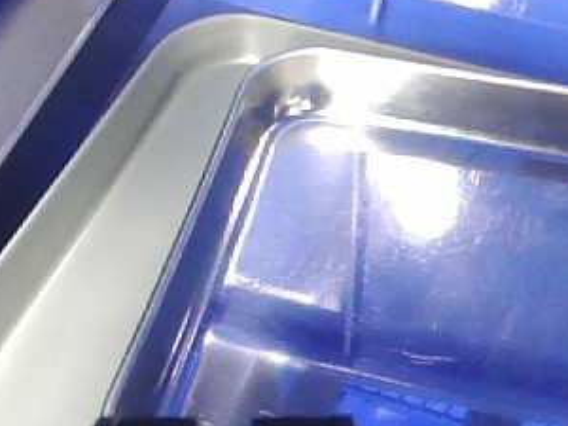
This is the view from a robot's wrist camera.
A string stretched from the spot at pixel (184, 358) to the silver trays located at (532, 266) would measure 12.0 cm.
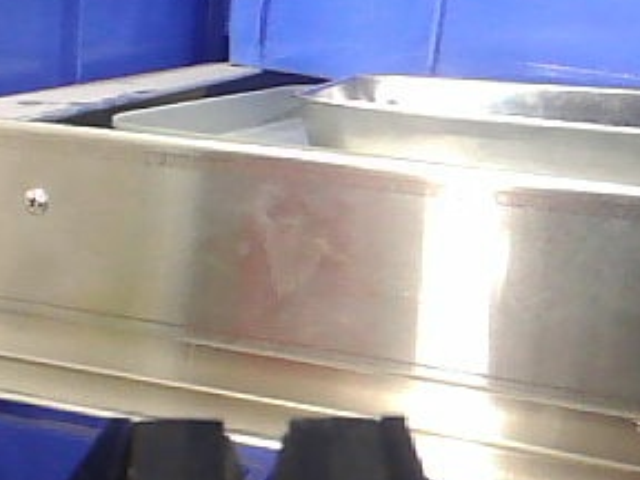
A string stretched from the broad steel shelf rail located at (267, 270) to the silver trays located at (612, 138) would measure 14.9 cm.
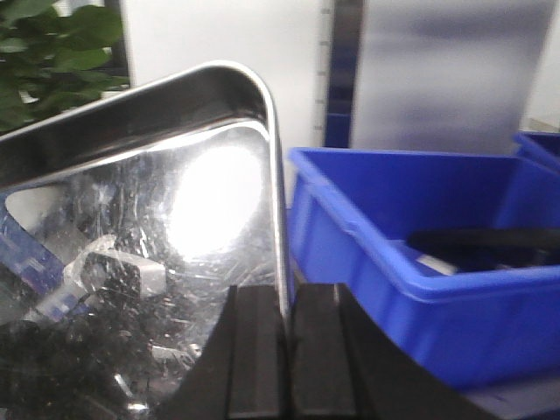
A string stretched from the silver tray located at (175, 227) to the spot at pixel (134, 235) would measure 2.3 cm.
